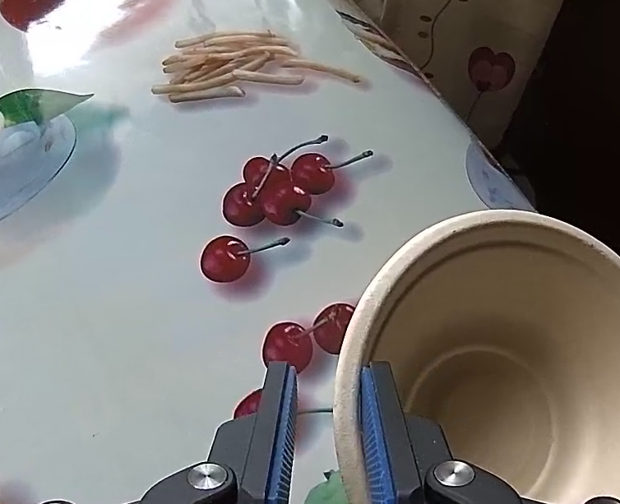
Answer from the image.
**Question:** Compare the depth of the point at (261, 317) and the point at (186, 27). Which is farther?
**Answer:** the point at (186, 27)

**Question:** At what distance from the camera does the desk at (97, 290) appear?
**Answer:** 16.3 centimeters

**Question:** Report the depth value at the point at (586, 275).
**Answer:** 16.0 centimeters

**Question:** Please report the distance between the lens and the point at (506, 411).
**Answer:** 17.2 centimeters

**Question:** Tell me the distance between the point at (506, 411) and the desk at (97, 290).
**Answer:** 15.4 centimeters

